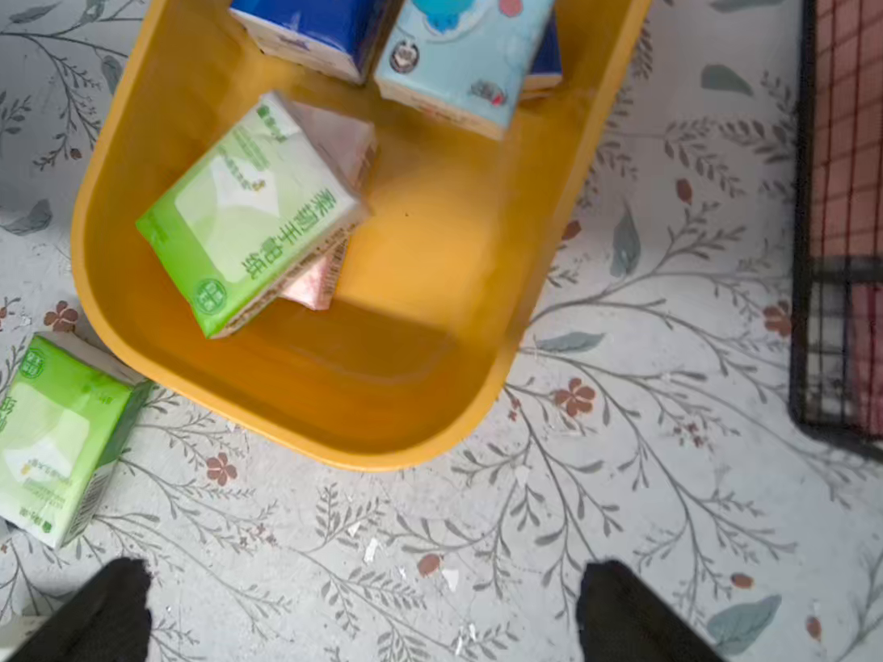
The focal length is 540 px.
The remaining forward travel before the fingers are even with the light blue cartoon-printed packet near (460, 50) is 14 cm.
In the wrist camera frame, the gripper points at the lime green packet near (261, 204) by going up.
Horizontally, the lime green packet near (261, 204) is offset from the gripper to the left.
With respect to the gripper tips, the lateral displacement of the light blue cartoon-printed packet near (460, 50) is 3 cm right.
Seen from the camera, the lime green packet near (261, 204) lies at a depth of 20 cm.
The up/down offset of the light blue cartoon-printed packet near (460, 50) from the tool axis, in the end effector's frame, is 7 cm up.
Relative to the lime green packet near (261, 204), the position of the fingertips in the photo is lower.
